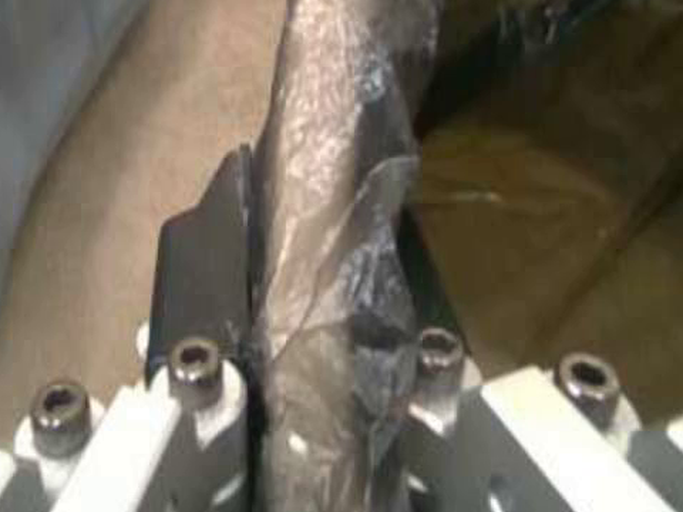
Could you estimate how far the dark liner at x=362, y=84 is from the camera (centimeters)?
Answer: 11.8 cm or so.
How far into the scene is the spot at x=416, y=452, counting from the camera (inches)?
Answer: About 4.1 in.
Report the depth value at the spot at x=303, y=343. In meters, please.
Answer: 0.106 m.
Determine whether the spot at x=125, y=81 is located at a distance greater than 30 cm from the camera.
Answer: Yes.
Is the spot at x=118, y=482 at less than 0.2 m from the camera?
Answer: Yes.
